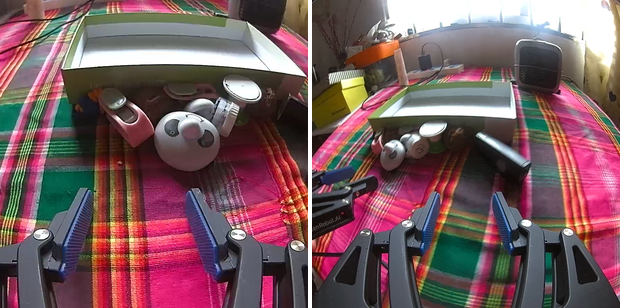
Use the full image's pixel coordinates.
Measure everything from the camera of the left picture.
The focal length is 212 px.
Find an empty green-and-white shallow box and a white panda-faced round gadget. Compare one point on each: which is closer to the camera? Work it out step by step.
Empty green-and-white shallow box: at (173, 70), depth ~ 15.8 cm
White panda-faced round gadget: at (187, 141), depth ~ 13.2 cm
Comparison: 13.2 < 15.8
Closer to the camera: white panda-faced round gadget
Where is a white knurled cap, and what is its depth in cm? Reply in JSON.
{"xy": [231, 119], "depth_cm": 14.0}
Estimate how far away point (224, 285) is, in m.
0.090
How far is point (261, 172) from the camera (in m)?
0.137
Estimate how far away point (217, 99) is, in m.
0.151
